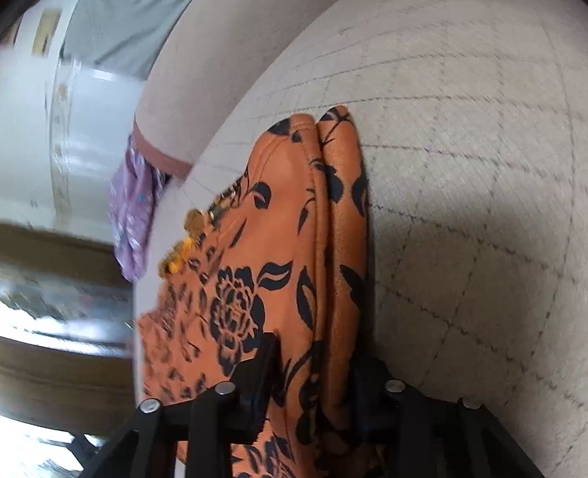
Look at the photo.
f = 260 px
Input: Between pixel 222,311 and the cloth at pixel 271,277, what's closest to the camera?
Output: It looks like the cloth at pixel 271,277 is nearer.
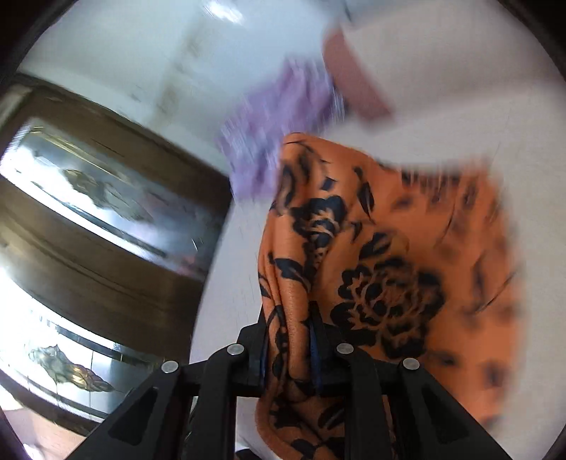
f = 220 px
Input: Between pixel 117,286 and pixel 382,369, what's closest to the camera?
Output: It looks like pixel 382,369 is nearer.
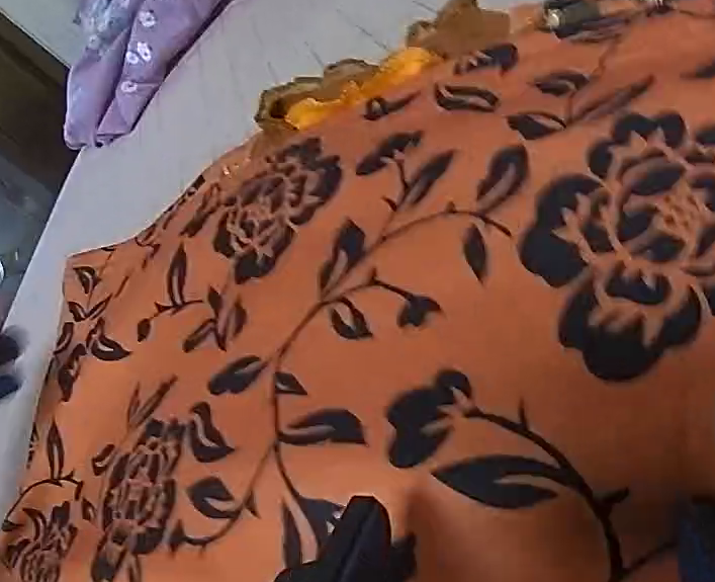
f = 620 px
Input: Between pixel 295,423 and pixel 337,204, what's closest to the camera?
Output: It looks like pixel 295,423 is nearer.
